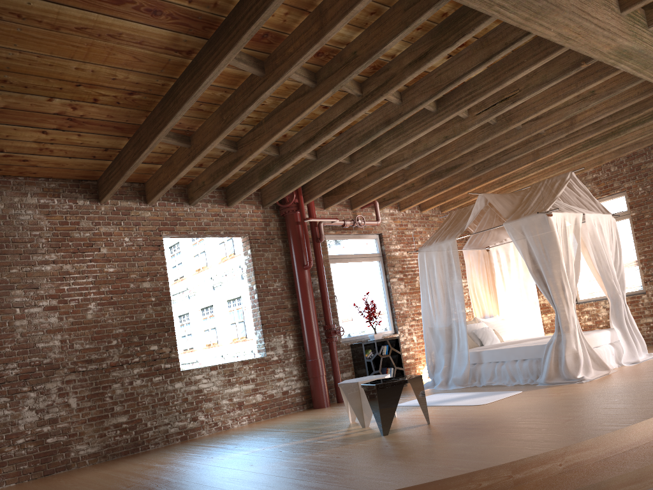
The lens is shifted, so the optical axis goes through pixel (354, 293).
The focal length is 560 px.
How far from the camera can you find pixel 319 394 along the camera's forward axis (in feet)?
27.1

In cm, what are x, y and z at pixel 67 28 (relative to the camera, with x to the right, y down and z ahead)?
(-210, -194, 411)

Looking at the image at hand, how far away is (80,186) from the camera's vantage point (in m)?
6.84

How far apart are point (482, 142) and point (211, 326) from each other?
2720 centimetres

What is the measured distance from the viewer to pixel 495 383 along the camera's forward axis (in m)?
7.57

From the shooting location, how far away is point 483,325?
354 inches

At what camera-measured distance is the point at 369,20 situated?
474 cm

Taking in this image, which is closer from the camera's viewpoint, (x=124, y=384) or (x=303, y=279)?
(x=124, y=384)

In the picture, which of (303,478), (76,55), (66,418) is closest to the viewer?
(303,478)

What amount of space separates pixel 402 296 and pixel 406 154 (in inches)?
120

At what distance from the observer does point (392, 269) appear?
10.0 metres

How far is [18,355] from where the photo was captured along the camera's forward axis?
6146 millimetres

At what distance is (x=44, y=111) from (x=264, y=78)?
2053mm

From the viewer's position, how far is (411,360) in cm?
998

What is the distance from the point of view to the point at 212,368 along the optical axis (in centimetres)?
756

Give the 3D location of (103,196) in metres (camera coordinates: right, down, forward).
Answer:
(-3.04, -1.18, 6.81)

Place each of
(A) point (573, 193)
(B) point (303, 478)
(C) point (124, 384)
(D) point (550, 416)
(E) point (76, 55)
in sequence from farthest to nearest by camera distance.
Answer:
1. (A) point (573, 193)
2. (C) point (124, 384)
3. (D) point (550, 416)
4. (E) point (76, 55)
5. (B) point (303, 478)

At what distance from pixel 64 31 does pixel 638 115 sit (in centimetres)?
701

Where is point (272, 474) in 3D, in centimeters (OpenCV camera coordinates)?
(-64, 143, 446)

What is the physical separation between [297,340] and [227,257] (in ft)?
75.2

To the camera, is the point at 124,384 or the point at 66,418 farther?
the point at 124,384

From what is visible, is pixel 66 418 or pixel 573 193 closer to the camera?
pixel 66 418

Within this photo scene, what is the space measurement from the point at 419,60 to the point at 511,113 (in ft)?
7.93
